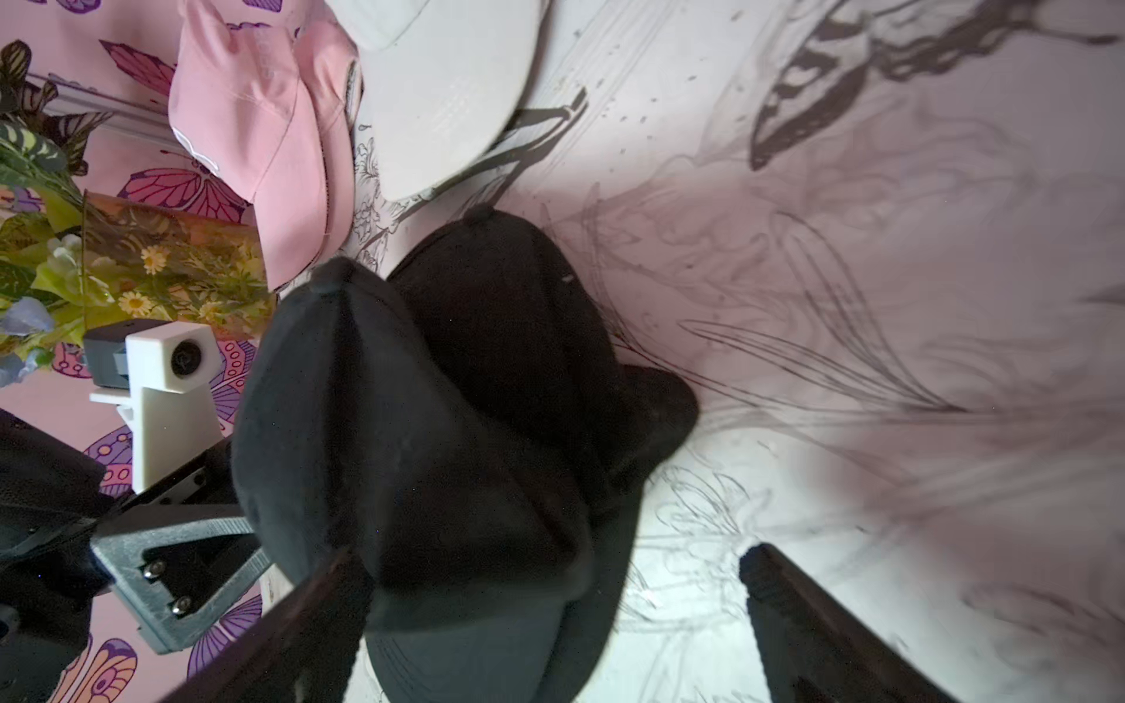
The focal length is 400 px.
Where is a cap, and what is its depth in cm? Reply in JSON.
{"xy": [240, 103], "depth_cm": 29.1}
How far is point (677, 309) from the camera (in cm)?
13.9
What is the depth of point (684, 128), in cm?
13.7
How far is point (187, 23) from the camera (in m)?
0.274
